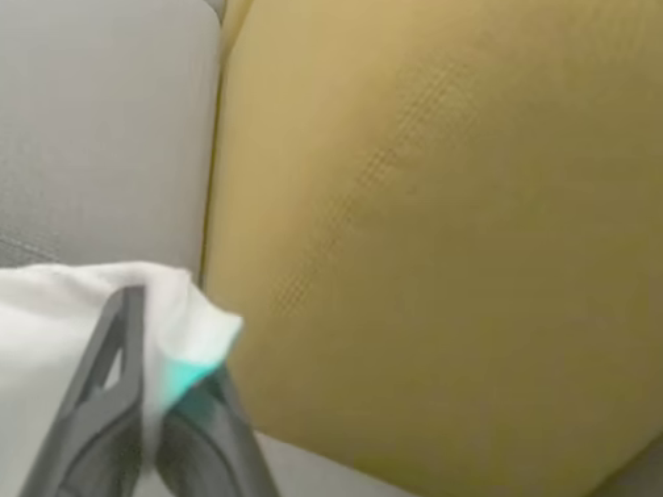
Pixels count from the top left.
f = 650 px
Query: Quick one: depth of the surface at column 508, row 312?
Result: It's roughly 435 mm from the lens.
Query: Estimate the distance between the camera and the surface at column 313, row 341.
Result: It's about 451 mm away.
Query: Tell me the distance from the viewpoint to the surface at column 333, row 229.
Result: I'd say 425 mm.
